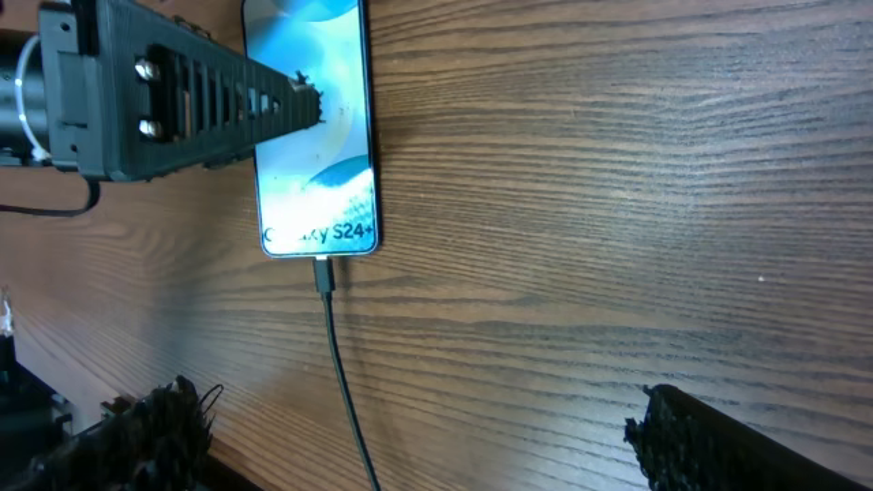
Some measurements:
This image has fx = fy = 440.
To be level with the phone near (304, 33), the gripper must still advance 222 mm.
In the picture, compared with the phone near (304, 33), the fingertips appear lower.
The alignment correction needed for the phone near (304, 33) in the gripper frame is 79 mm to the left and 76 mm up.
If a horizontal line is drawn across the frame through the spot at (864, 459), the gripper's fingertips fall above it.
